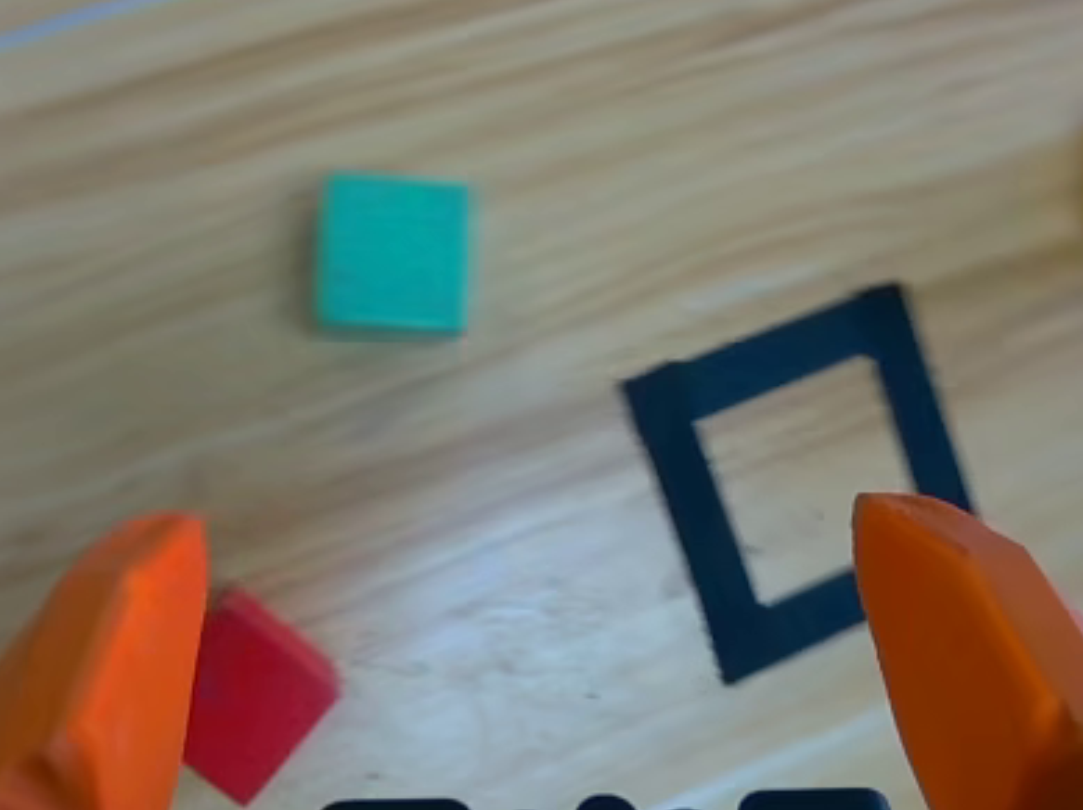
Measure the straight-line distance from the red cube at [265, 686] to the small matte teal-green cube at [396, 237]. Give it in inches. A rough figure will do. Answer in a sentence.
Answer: The distance of the red cube at [265, 686] from the small matte teal-green cube at [396, 237] is about 5 inches.
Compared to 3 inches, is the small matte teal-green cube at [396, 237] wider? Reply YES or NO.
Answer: NO.
